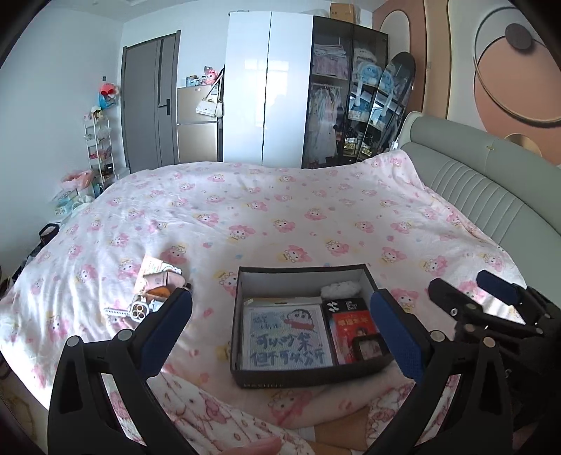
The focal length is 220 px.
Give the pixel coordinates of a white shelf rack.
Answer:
(100,151)

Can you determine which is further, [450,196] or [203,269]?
[450,196]

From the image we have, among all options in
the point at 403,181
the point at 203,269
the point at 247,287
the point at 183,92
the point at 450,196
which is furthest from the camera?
the point at 183,92

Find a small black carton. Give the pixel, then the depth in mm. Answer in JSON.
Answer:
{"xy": [345, 303], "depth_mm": 434}

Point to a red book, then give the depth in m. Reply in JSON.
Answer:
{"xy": [351, 326], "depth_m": 0.385}

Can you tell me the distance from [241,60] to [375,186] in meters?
1.479

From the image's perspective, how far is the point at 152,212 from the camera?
0.753 metres

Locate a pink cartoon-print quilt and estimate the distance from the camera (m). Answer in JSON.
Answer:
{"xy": [281, 217], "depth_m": 0.783}

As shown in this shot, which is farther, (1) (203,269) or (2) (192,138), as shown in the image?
(2) (192,138)

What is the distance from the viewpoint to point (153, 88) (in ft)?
5.626

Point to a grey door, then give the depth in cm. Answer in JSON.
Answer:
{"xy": [151, 102], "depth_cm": 179.2}

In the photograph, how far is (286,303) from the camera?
44.5 centimetres

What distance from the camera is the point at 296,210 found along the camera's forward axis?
2.729 ft

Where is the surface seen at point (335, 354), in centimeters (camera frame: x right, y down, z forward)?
(10.1, 22.3, 33.6)

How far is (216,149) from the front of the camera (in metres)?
1.827

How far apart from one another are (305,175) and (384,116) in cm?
119.3

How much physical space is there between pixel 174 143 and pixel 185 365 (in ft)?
7.524

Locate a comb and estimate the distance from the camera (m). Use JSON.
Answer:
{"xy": [116, 310], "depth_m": 0.372}

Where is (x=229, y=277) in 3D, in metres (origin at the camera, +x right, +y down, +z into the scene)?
(-0.126, 0.115, 0.526)

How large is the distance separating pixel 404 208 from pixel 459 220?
0.263 meters

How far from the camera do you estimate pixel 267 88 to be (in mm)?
1490

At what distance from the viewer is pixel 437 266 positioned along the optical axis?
1.651 ft

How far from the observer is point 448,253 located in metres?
0.522
